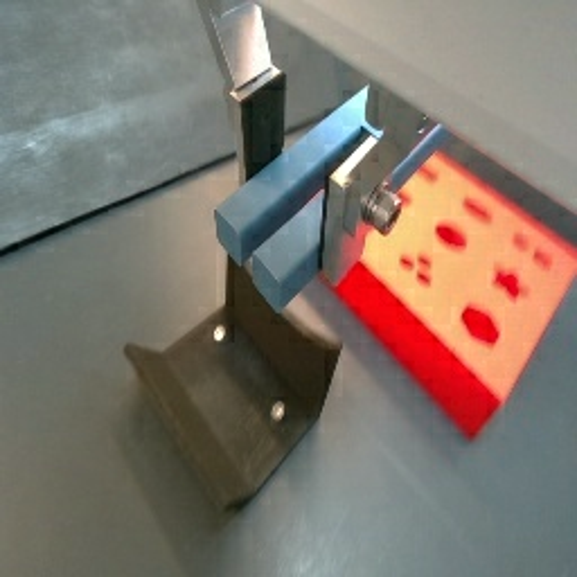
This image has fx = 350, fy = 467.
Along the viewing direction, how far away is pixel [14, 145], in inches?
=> About 13.7 in
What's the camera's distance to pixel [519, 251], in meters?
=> About 0.383 m
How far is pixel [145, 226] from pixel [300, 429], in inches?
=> About 9.6 in
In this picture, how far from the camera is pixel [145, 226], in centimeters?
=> About 39.1 cm
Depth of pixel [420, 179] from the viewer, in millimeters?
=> About 437 mm
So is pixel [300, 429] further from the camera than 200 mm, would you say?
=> Yep
